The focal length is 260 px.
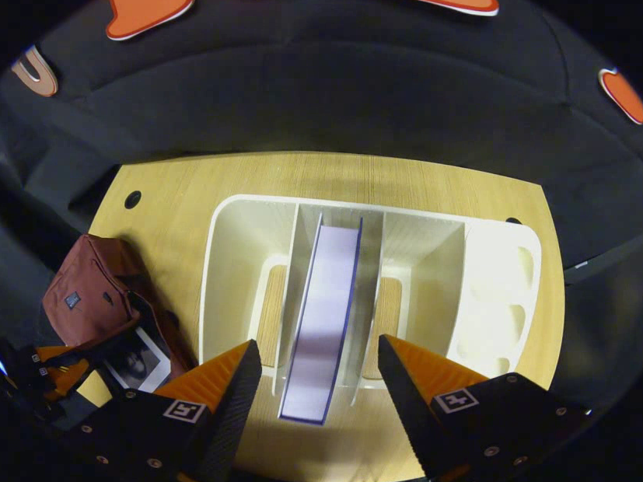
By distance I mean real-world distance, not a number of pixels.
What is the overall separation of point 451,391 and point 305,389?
0.079m

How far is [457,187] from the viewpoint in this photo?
0.437m

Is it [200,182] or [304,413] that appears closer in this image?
[304,413]

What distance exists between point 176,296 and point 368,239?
344 mm

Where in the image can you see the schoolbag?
[89,288]

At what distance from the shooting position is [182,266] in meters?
0.398

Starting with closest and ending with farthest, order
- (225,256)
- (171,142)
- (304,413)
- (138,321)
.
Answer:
(304,413)
(225,256)
(138,321)
(171,142)

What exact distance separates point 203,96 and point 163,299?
0.383 metres

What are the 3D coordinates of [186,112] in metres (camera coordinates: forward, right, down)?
(0.279, -0.192, -0.213)

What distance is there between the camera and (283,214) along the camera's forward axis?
24.8cm

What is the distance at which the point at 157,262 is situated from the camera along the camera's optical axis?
0.402 m

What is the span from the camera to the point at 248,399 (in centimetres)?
9.8

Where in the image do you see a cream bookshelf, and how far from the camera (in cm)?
(244, 265), 31.2 cm

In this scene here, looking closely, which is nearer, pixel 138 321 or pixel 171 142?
pixel 138 321

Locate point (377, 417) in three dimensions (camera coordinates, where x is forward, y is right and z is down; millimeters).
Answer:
(283, 90, 302)

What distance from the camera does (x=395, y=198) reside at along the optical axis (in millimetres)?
434

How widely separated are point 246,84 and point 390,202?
0.319 metres

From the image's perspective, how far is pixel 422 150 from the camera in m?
0.378

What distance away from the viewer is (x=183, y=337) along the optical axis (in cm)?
34.8
